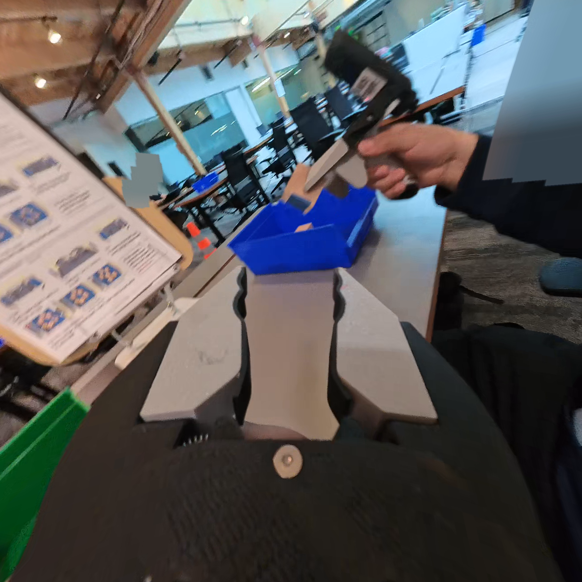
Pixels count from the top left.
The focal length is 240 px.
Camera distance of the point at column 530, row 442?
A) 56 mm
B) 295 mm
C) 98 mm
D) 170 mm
B
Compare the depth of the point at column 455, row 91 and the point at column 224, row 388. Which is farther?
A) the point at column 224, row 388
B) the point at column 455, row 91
B
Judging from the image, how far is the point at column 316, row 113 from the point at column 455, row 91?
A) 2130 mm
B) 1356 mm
B
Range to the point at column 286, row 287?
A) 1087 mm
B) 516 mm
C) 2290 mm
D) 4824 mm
B
